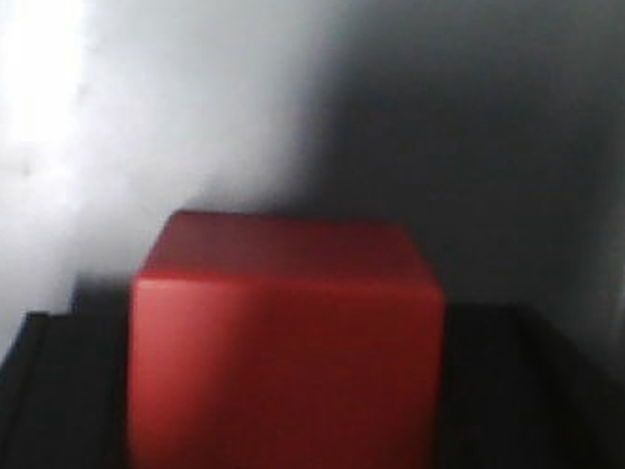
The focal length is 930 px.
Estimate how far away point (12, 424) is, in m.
0.095
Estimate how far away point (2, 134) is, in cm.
14.4
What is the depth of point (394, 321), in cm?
10.6
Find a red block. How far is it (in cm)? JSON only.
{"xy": [283, 388], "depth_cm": 10.6}
